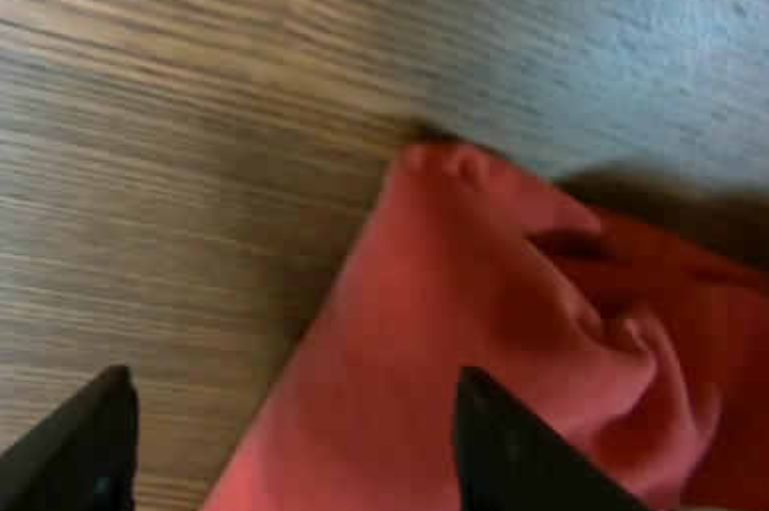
In the approach direction, what's the distance between the fingertips and the red cloth seen at (x=732, y=387)? -> 4.0 centimetres
How far left or right of the fingertips is the red cloth seen at (x=732, y=387)? -> Right by 10.1 centimetres
